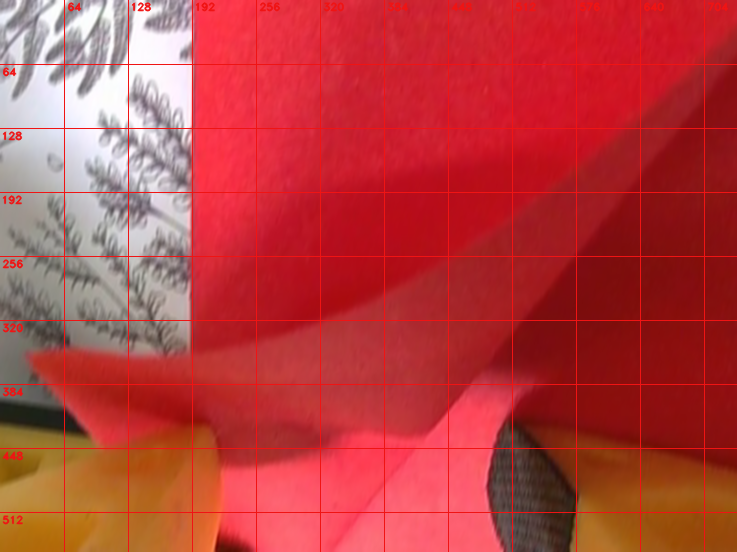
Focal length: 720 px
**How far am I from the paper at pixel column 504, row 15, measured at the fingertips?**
Right now, the paper at pixel column 504, row 15 is 0.058 m from the gripper tips.

